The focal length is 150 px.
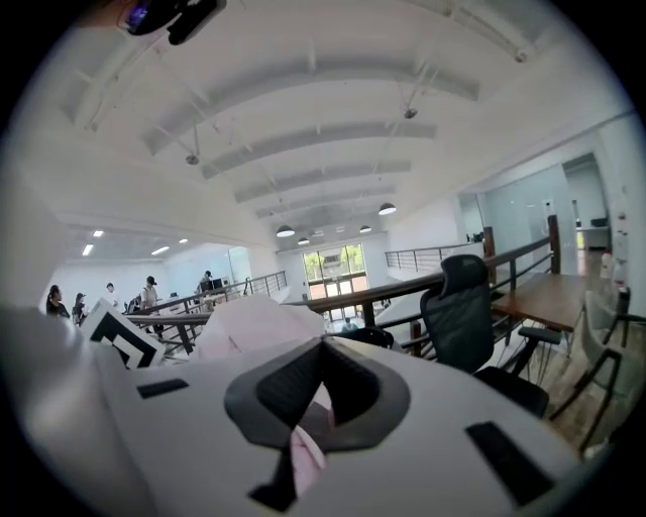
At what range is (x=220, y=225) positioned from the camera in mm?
3360

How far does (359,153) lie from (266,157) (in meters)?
2.23

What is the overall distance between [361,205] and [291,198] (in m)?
2.78

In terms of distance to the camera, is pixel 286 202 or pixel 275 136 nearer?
pixel 275 136

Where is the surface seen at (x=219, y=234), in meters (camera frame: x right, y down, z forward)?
(-2.595, -0.627, 3.301)

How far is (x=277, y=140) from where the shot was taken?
8.307 ft

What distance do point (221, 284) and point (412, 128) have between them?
20.137 feet

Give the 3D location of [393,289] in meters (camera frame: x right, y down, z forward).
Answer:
(0.383, 0.163, 0.797)

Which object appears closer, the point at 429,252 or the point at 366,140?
the point at 366,140

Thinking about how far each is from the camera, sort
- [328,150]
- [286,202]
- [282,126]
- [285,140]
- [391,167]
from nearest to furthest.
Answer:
1. [282,126]
2. [285,140]
3. [328,150]
4. [391,167]
5. [286,202]

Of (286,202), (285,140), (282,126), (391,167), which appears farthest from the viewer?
(286,202)

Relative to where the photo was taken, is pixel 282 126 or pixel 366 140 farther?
pixel 366 140

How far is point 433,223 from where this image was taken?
3.86 m

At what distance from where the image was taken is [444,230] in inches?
136.83

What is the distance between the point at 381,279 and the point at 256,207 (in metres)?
5.78

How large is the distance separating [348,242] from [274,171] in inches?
170.99

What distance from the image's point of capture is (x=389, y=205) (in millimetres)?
3861

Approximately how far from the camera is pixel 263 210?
497.4 centimetres

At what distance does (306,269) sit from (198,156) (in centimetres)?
587.8

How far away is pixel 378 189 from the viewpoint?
4.96 m

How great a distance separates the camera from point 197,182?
252.1 cm

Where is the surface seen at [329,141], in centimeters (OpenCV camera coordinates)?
(10.4, -239.8, 262.3)

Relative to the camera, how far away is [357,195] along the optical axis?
496.6 centimetres
